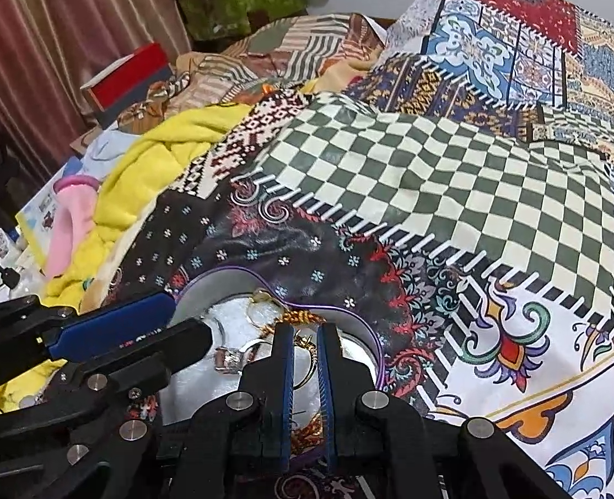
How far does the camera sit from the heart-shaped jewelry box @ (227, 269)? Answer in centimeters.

16.2

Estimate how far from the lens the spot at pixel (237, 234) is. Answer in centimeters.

20.6

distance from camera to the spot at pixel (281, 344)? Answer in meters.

0.105

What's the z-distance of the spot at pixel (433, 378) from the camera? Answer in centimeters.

14.6

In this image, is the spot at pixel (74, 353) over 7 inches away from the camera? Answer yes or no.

no

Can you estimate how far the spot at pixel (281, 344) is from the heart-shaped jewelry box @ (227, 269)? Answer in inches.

2.7

